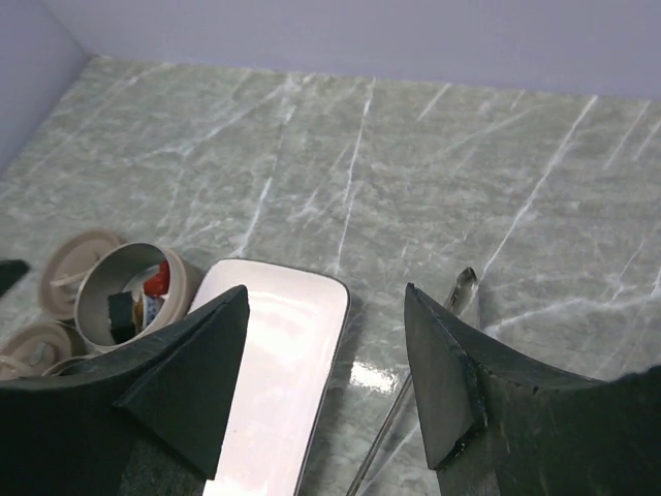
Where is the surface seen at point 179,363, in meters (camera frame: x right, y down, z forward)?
(-0.034, 0.025, 0.088)

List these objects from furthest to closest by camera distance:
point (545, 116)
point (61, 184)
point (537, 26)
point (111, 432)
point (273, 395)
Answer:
1. point (61, 184)
2. point (545, 116)
3. point (537, 26)
4. point (273, 395)
5. point (111, 432)

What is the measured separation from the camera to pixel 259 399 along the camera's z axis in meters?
0.355

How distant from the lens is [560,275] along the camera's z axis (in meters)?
0.344

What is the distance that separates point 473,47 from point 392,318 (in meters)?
0.294

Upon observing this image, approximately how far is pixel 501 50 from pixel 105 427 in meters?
0.465

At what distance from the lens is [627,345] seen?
30.8cm

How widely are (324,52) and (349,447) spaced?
0.445m

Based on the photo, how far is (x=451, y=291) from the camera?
13.95 inches

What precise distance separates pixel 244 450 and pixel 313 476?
2.46 inches

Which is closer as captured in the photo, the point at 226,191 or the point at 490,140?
the point at 490,140

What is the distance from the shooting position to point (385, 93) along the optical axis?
48.6cm

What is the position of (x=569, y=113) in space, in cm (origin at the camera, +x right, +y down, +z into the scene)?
(23.5, -13.5, 40.9)

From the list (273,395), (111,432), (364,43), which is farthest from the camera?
(364,43)

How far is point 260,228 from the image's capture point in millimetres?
448

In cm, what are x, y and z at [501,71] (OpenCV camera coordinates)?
(17.5, -18.6, 43.2)

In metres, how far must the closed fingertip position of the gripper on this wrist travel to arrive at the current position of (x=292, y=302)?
0.230

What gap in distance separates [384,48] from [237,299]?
1.383ft

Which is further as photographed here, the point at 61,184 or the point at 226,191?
the point at 61,184

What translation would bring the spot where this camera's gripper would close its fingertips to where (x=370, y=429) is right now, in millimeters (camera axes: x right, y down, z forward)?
(32, 132, 182)

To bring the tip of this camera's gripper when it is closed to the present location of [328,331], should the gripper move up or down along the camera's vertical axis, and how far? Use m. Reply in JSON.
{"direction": "down", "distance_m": 0.055}

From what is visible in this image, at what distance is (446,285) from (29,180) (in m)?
0.622

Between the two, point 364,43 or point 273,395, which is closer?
point 273,395

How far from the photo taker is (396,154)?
44.3 cm

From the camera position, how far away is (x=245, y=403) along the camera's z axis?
14.07 inches

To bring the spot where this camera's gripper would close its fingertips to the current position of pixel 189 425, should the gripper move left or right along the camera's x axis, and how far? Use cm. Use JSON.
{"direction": "left", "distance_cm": 2.9}

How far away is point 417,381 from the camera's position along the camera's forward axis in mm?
121
